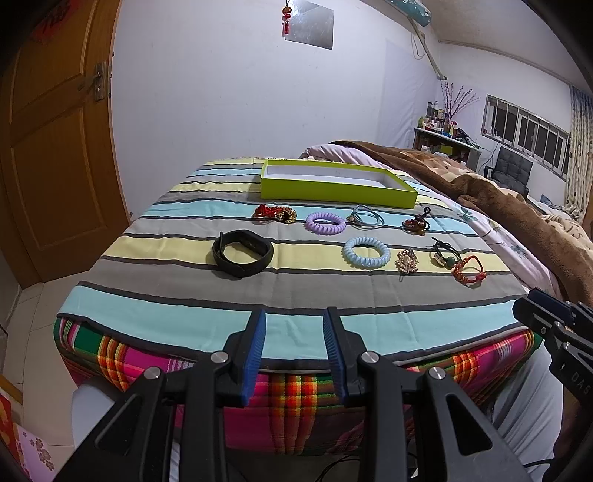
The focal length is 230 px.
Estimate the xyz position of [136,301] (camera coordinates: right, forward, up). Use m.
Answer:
(-0.141, 0.168, -0.042)

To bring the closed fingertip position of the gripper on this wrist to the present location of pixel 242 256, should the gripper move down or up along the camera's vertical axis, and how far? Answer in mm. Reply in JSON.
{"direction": "up", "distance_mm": 33}

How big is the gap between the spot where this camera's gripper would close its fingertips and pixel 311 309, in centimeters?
5.4

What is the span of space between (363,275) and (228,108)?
1.353 m

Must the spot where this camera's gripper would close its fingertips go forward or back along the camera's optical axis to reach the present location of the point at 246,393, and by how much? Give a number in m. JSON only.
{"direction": "back", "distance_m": 0.063}

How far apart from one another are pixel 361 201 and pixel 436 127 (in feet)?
8.494

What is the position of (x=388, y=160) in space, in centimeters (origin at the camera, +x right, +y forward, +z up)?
(36.6, 76.2, 36.0)

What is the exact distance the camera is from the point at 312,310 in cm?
18.0

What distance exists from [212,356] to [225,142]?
143.1cm

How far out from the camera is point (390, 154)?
815 mm

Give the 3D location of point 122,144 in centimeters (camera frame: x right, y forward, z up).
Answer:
(-96.5, 90.8, 62.7)

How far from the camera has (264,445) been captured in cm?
12.3

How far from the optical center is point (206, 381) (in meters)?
0.063

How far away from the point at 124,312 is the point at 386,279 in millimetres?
249

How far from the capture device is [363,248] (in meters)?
0.261

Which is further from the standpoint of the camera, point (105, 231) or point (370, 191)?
point (105, 231)

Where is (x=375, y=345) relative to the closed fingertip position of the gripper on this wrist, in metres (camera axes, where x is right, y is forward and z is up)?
(0.062, 0.021, -0.032)

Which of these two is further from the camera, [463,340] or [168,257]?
[168,257]

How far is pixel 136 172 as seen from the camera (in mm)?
1051

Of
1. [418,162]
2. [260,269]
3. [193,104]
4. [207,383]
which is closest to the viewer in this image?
[207,383]

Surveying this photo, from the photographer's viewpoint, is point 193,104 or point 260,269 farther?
point 193,104

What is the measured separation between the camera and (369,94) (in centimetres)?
151.8

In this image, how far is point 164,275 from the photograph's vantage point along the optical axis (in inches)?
7.90

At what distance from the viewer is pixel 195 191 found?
0.376 metres

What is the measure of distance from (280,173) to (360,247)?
0.288 meters

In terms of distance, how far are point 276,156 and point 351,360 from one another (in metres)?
1.573

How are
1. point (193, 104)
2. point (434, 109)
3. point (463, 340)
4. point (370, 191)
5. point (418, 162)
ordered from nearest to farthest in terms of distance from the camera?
point (463, 340) → point (370, 191) → point (418, 162) → point (193, 104) → point (434, 109)
